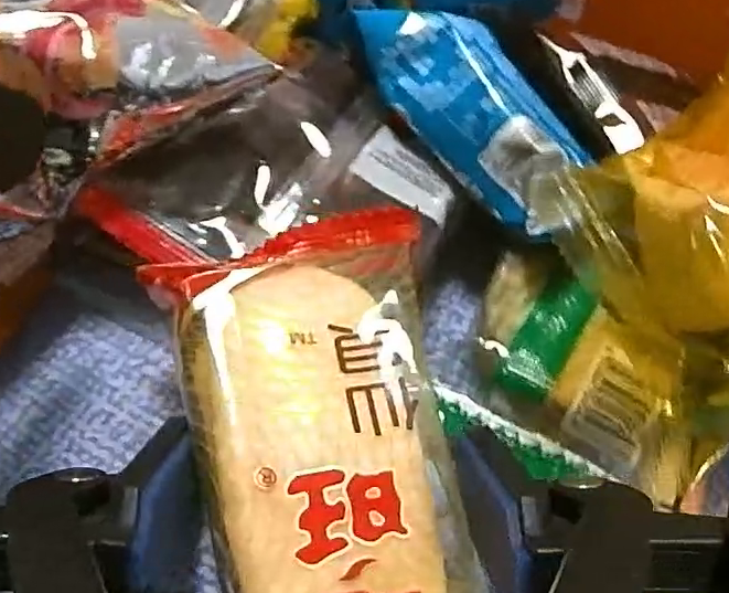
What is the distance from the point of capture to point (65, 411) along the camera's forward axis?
0.17 metres

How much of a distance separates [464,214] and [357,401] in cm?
8.3

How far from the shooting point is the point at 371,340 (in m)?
0.13

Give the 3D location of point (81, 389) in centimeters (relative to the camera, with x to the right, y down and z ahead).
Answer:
(-6.4, 2.1, 17.8)

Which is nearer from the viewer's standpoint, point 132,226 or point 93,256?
point 132,226

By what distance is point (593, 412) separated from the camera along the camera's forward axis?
0.17m

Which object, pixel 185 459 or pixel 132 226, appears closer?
pixel 185 459

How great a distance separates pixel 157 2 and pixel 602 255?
10.8 centimetres

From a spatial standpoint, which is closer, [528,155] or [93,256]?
[528,155]

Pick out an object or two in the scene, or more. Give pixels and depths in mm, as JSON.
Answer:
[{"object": "rice cracker packet", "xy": [319, 443], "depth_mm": 121}]

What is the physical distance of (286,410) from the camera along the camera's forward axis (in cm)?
12.3

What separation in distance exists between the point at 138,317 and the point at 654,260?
0.12 m

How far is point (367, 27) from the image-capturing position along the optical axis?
0.19 metres

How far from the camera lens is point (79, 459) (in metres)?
0.17

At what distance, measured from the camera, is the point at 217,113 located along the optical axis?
0.584 ft

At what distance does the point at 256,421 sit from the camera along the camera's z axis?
12.2cm

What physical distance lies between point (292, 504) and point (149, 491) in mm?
24

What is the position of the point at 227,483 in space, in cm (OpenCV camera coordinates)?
(-2.0, 2.8, 11.9)
